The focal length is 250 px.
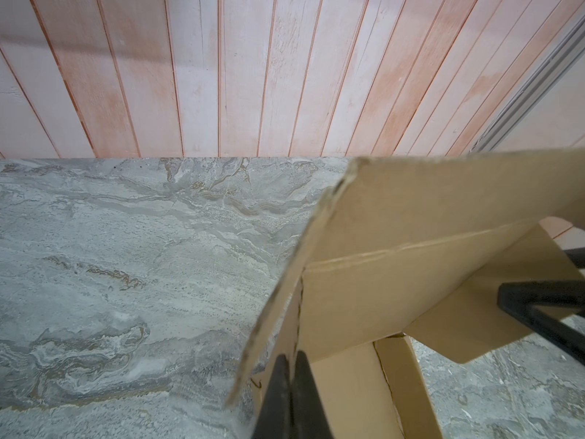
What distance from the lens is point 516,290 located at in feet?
0.44

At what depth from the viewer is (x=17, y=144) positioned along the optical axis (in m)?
0.37

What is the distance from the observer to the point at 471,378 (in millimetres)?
327

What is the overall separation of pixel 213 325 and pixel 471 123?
739mm

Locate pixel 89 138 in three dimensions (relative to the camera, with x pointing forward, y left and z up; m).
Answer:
(0.397, 0.328, 0.121)

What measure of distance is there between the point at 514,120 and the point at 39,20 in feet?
2.99

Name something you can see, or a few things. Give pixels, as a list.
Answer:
- paper box (421,212)

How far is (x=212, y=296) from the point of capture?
31.6 cm

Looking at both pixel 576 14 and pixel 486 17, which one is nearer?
pixel 486 17

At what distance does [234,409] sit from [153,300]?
15.0cm

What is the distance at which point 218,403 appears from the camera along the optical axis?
0.25m

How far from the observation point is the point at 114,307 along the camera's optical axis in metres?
0.28

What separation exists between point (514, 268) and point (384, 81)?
17.18 inches

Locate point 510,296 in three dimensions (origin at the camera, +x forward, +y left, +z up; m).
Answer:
(0.138, -0.122, -0.041)

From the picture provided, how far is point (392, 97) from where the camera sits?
51.5 cm

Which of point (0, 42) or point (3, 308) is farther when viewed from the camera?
point (0, 42)

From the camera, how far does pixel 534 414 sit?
317 millimetres

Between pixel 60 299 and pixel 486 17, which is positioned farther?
pixel 486 17
